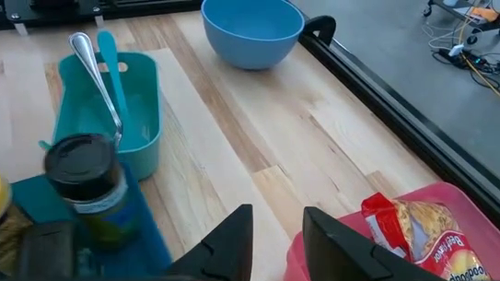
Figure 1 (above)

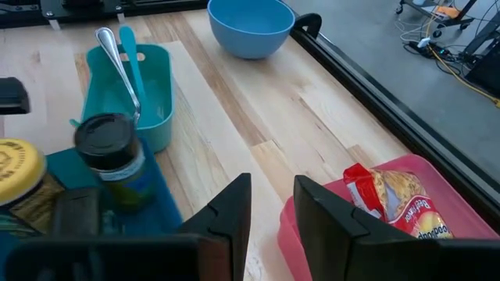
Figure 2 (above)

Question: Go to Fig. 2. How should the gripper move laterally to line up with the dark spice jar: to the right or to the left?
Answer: left

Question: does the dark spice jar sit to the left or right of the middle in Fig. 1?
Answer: left

